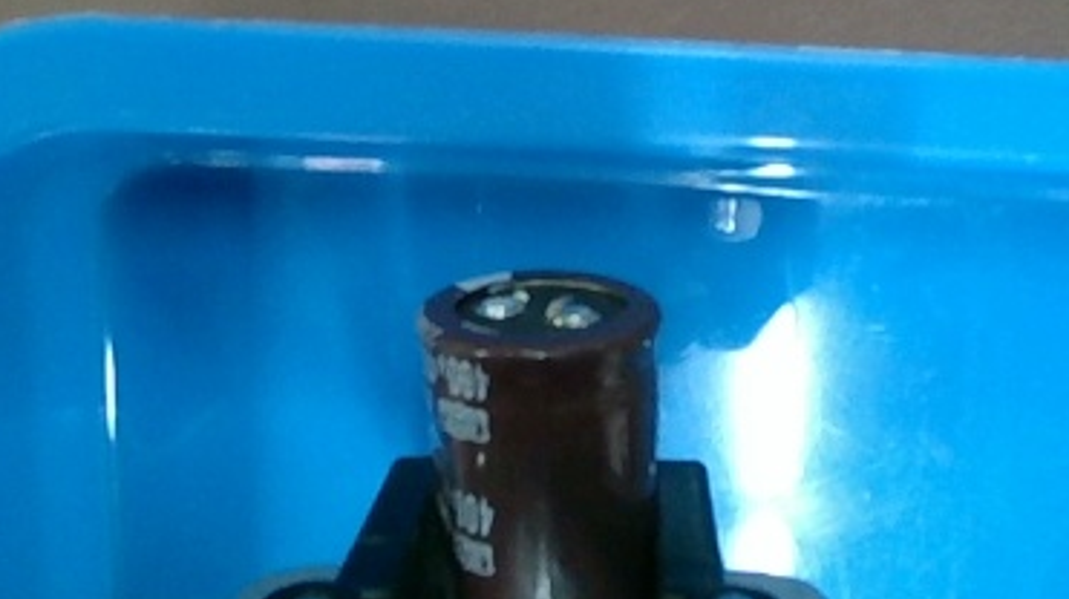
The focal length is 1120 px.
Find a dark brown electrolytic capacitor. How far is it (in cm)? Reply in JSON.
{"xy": [534, 407], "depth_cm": 12.3}
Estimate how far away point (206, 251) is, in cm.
16.9
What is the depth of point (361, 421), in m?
0.176
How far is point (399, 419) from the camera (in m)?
0.176
